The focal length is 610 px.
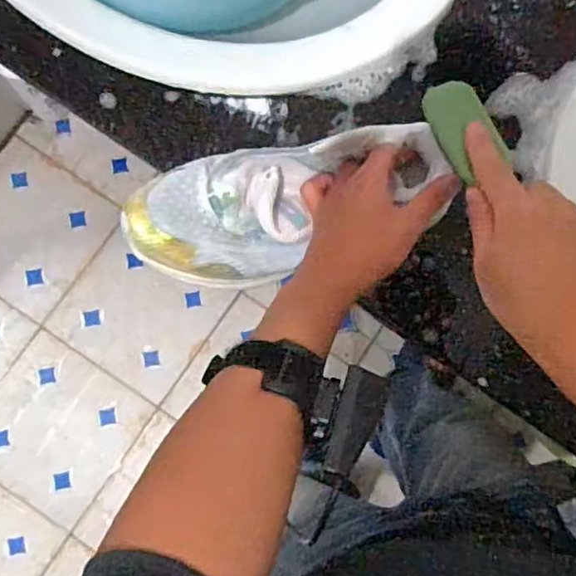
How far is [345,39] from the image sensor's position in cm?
55.2

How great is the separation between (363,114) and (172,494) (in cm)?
38.4

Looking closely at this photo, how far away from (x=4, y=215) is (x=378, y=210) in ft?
3.480

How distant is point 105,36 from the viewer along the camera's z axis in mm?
542

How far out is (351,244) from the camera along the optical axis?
0.421 metres

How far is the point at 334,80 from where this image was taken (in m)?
0.550

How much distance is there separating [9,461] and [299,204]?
3.368ft

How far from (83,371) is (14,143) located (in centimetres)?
49.5

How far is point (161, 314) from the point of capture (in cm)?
130.6

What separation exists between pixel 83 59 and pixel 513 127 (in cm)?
39.5

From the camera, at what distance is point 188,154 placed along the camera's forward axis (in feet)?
1.767

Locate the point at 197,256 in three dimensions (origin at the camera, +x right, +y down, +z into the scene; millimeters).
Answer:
(-71, -25, 479)

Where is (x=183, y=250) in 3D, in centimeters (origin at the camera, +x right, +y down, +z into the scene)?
(-8.2, -3.1, 47.8)

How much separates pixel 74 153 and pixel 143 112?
31.19 inches

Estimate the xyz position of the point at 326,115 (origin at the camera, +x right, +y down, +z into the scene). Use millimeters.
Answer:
(36, -159, 554)

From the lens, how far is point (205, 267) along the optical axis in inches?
18.97

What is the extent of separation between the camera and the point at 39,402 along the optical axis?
1258mm

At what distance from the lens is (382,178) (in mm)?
439
